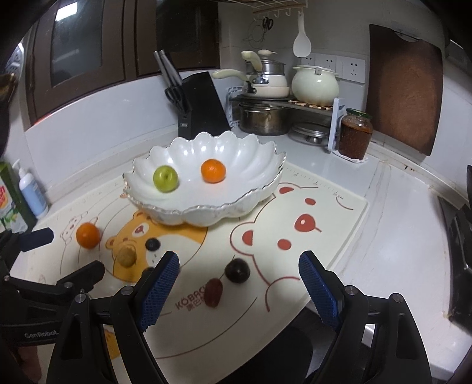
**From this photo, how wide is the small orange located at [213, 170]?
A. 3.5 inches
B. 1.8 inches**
B

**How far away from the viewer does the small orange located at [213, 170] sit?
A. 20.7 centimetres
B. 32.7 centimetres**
B

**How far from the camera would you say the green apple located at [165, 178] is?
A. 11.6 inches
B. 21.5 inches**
A

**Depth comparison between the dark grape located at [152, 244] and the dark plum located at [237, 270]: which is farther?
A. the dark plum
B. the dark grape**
B

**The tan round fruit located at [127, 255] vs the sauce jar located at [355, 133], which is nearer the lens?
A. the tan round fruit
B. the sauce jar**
A

